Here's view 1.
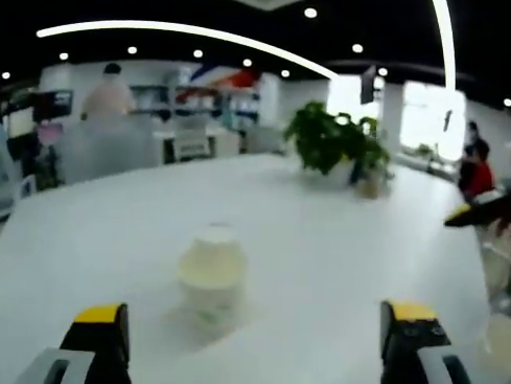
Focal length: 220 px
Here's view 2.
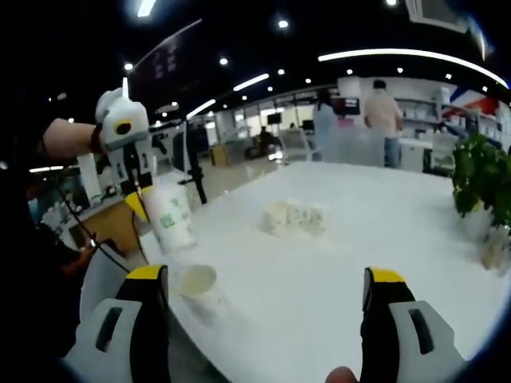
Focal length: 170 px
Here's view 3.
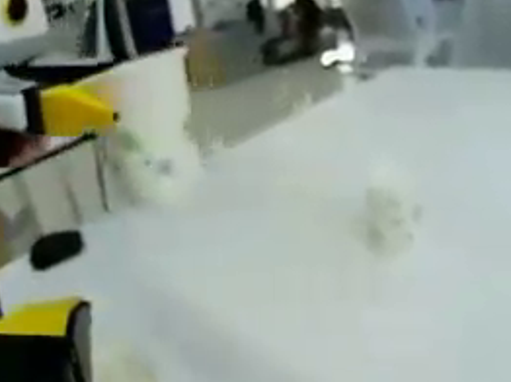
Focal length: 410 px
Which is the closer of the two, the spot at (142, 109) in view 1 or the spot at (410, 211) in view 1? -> The spot at (410, 211) in view 1.
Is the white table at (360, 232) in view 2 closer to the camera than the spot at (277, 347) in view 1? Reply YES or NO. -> NO.
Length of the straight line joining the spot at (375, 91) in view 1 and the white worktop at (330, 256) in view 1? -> 1936 millimetres.
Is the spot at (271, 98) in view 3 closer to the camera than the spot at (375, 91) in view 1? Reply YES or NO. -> NO.
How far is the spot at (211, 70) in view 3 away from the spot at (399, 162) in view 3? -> 4764 millimetres.
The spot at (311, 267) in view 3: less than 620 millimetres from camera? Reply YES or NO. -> YES.
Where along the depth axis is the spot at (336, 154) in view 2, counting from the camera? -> 1117 millimetres.
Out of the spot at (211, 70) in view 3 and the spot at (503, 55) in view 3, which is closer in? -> The spot at (503, 55) in view 3.
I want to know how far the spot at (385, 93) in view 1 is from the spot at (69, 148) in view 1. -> 5811 millimetres.
